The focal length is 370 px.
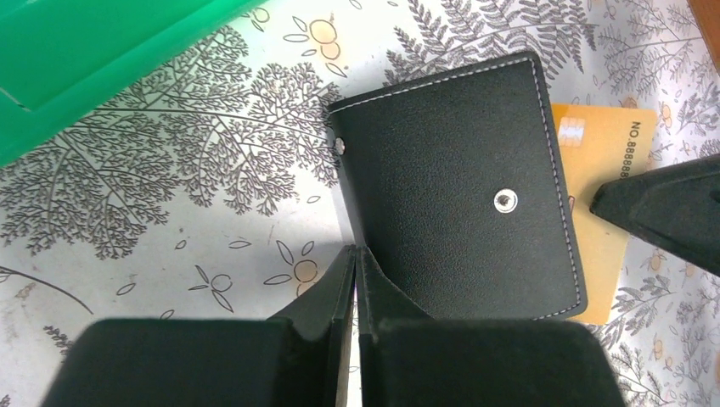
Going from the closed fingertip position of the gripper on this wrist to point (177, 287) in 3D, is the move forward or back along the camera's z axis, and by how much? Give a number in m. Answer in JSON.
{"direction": "back", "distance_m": 0.024}

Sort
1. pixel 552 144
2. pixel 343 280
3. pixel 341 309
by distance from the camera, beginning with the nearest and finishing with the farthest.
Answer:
pixel 341 309
pixel 343 280
pixel 552 144

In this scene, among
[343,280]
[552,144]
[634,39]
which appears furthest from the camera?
[634,39]

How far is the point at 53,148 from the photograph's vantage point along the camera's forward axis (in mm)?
110

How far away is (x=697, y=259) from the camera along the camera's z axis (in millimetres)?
127

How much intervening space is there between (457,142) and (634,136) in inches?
2.57

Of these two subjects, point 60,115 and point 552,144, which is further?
point 552,144

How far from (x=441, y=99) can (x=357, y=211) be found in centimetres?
5.2

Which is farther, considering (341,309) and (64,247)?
(64,247)

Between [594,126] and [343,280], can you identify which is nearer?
[343,280]

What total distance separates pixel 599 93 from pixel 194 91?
230 mm

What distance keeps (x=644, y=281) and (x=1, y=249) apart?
33.4cm

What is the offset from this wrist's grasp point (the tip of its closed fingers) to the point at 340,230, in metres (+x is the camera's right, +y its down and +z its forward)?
(-0.007, -0.009, 0.001)

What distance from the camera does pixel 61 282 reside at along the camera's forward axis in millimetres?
111

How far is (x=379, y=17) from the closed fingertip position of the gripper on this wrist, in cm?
10.2

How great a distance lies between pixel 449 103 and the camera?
131mm

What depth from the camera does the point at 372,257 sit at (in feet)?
0.422

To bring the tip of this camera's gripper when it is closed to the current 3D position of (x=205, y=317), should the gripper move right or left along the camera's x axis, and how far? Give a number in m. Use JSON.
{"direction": "left", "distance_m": 0.053}

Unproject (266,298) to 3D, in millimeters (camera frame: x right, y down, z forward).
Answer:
(-36, 34, 138)

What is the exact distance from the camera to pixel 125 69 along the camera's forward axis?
9.1 centimetres

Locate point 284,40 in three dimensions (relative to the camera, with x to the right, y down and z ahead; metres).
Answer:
(-0.030, -0.064, 0.140)

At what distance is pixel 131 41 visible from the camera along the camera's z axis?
0.089 m

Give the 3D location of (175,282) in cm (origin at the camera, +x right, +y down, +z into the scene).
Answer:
(-6.4, 2.6, 12.5)

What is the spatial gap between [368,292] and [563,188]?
3.39 inches

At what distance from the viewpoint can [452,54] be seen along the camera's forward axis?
175 millimetres

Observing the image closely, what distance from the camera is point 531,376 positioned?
0.100 feet

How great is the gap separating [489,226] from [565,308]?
4.4cm
